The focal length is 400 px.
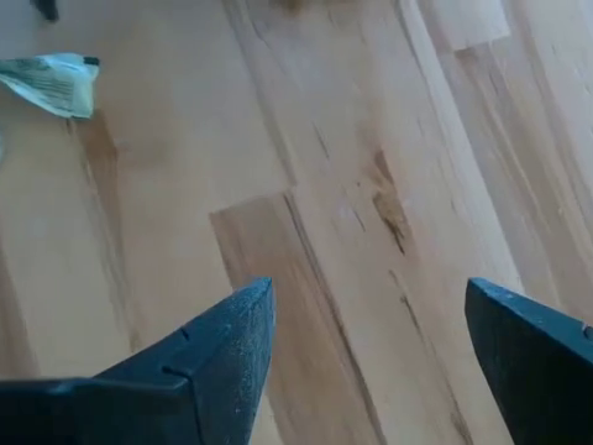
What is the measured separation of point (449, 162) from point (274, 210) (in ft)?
0.293

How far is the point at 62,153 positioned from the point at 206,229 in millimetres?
75

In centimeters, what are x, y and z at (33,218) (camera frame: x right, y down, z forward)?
(-11.7, -0.2, 19.1)

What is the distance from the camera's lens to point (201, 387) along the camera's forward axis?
0.209 ft

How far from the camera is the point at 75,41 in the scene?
0.655ft

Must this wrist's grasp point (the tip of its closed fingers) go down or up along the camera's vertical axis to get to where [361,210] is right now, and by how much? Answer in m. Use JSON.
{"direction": "up", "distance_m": 0.025}

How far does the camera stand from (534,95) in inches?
7.74

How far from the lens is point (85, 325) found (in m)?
0.186

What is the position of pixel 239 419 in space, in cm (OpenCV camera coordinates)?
(-1.1, 3.9, 8.0)

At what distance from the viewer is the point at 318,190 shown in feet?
0.629

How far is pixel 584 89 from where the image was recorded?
197 mm

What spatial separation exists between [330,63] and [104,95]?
0.109m

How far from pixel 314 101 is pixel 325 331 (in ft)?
0.362

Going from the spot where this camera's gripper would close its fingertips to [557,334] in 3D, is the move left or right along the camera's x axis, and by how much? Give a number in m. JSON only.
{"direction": "right", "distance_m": 0.026}

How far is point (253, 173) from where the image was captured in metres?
0.193

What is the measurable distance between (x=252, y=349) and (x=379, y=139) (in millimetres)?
137

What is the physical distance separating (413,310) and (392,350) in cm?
2.1

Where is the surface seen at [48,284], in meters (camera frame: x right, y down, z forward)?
(-0.109, 0.028, 0.188)

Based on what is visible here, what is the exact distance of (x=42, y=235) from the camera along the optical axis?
0.190m

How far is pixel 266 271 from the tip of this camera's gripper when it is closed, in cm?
8.8

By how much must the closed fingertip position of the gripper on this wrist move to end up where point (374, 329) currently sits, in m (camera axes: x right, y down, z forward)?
(0.016, 0.031, 0.077)

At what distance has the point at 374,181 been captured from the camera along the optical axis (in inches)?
7.56
